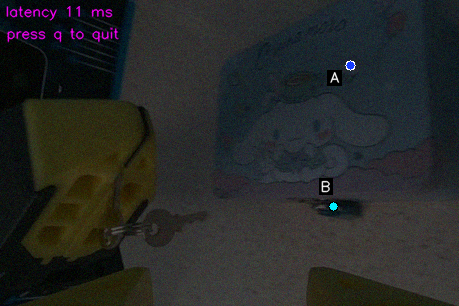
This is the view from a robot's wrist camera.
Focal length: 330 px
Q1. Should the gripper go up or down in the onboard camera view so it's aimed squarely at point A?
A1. up

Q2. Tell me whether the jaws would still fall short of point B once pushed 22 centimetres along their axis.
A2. nope

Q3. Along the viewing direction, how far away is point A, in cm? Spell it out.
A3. twenty centimetres

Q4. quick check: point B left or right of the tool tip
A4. right

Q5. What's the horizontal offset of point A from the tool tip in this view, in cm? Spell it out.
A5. right: eight centimetres

